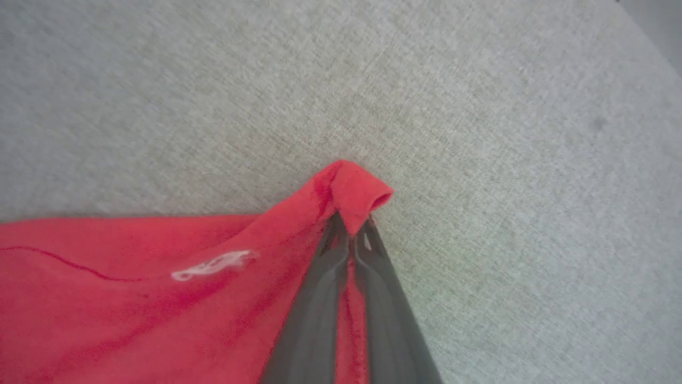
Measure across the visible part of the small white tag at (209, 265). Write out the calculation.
True size ≈ 3.1 cm
Edges: (172, 276), (256, 253)
Apparent size = sqrt((256 - 172)^2 + (276 - 253)^2) = 87 px
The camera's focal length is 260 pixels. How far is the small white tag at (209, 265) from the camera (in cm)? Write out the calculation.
Distance = focal length * true size / apparent size = 260 * 3.1 / 87 = 9.3 cm
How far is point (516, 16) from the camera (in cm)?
12.2
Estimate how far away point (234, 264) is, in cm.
9.7
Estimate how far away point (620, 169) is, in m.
0.13
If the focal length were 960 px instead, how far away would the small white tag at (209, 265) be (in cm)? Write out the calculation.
Distance = focal length * true size / apparent size = 960 * 3.1 / 87 = 34.2 cm
